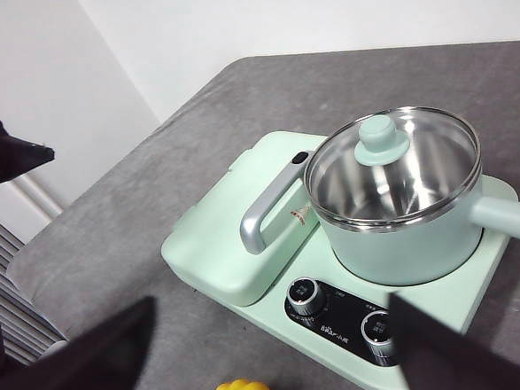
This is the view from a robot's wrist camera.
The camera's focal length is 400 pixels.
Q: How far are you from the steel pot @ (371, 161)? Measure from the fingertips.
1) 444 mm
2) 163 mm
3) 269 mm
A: 3
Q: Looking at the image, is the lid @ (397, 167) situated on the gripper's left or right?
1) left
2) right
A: 2
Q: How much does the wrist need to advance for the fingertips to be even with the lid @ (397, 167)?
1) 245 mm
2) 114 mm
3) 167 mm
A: 1
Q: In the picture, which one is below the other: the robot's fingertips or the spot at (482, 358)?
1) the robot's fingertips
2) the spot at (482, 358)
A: 2
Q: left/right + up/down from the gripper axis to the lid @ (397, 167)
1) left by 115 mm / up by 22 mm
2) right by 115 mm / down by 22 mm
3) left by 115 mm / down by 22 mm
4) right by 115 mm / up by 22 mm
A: 2
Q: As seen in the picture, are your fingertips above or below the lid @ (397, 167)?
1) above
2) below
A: 2
